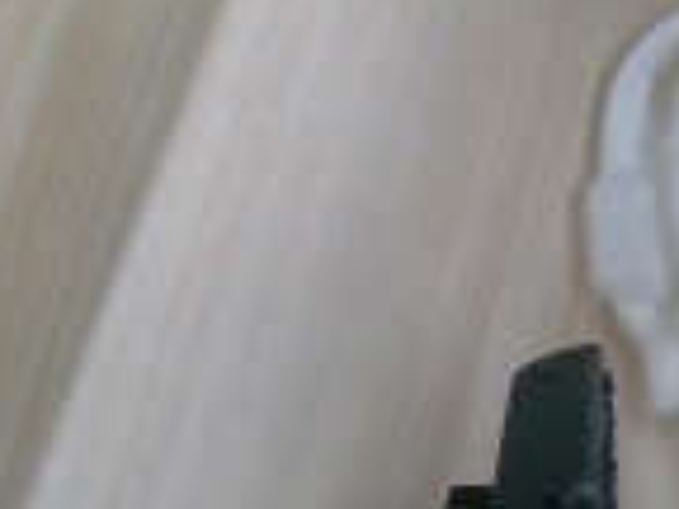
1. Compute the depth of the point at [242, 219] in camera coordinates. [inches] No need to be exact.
Around 7 in.
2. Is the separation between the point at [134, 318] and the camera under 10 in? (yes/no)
Yes.
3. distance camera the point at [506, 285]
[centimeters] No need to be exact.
Around 16 cm.
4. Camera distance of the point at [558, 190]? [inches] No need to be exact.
Around 6 in.
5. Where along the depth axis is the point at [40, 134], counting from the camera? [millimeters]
Around 178 mm.
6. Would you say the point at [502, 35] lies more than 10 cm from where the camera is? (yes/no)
Yes.
